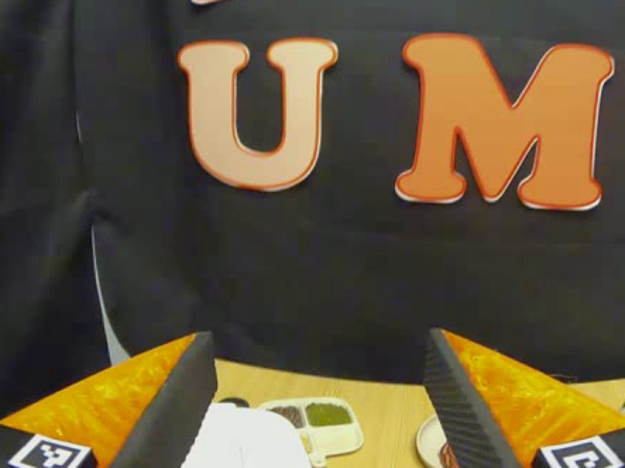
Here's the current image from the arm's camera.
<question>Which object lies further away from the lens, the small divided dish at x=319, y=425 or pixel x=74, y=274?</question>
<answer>Pixel x=74, y=274.</answer>
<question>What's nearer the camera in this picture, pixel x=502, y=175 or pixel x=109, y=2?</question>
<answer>Pixel x=502, y=175.</answer>
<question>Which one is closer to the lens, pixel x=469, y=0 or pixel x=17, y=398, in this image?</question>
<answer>Pixel x=469, y=0.</answer>
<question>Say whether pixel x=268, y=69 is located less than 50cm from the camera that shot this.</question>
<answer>No.</answer>
